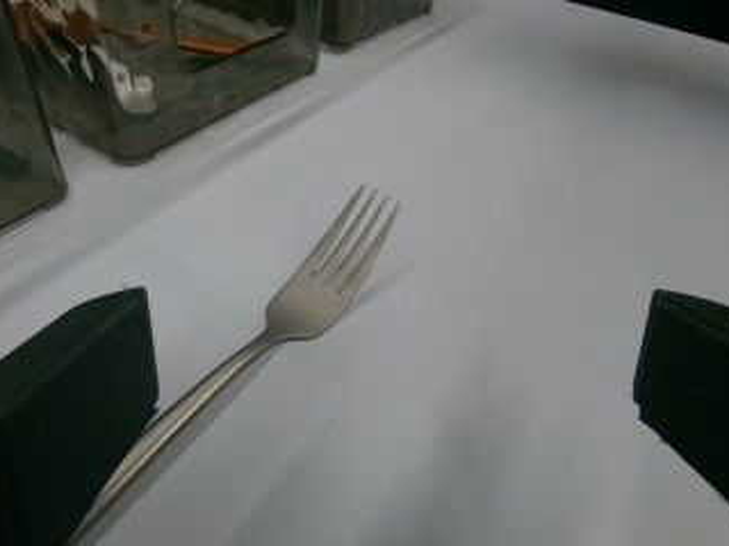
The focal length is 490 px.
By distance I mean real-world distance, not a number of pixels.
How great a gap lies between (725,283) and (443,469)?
0.17 metres

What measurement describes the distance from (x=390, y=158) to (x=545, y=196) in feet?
0.26

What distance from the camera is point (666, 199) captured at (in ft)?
0.85

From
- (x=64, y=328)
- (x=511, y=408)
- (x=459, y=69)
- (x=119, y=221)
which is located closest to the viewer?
(x=64, y=328)

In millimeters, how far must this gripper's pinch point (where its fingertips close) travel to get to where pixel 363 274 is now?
76

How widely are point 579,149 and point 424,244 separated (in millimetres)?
139

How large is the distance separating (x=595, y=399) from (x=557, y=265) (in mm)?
64

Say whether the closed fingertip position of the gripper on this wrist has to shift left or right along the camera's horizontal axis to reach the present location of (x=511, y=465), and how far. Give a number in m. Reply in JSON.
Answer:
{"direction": "right", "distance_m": 0.035}

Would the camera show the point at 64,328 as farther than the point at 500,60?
No

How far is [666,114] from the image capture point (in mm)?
337

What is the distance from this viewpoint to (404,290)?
18.7cm

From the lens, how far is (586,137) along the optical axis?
0.974 ft

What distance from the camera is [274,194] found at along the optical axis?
0.708 feet

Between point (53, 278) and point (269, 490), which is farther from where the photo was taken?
point (53, 278)

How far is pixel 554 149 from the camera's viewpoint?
0.921 feet

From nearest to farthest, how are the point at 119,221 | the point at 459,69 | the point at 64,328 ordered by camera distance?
1. the point at 64,328
2. the point at 119,221
3. the point at 459,69

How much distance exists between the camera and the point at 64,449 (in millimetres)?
63

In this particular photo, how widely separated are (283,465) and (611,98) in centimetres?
33.1

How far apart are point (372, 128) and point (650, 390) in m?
0.22

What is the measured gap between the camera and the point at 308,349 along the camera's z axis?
0.529 ft

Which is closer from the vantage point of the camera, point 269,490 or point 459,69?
point 269,490

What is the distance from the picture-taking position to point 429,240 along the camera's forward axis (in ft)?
0.69

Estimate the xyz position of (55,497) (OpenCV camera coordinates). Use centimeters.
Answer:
(-4.0, 2.9, 6.2)

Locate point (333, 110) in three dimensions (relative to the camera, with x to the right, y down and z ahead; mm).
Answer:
(-17, -91, 275)

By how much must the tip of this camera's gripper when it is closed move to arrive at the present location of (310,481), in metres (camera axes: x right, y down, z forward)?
(-0.021, 0.050, 0.019)

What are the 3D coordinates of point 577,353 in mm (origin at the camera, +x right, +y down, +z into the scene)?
(76, 29, 178)

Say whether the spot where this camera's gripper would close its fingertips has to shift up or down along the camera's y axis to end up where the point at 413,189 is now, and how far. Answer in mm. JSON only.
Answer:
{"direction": "up", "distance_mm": 45}
